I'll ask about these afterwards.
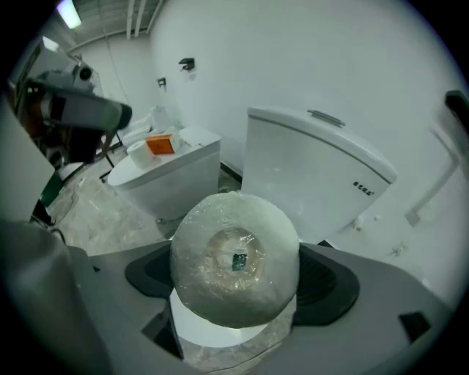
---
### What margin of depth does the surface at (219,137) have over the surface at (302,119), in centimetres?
45.3cm

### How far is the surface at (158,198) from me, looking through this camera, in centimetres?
56.5cm

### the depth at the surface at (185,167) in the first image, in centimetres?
57.3cm

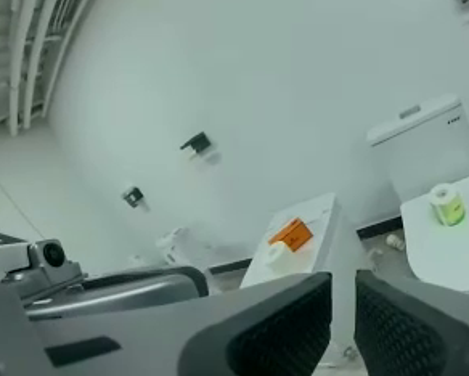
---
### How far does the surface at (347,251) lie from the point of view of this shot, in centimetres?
101.4cm

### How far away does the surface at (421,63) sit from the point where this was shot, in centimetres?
75.1cm

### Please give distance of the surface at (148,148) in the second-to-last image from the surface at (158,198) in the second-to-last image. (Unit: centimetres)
28.4cm

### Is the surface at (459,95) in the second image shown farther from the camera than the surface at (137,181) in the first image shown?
yes

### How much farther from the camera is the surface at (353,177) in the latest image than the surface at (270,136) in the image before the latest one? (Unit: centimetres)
100.0cm

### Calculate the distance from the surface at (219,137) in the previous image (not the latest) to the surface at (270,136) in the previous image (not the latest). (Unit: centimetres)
46.0cm

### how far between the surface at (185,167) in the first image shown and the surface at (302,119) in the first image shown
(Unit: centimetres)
56.5cm

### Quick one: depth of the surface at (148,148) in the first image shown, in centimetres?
45.9cm

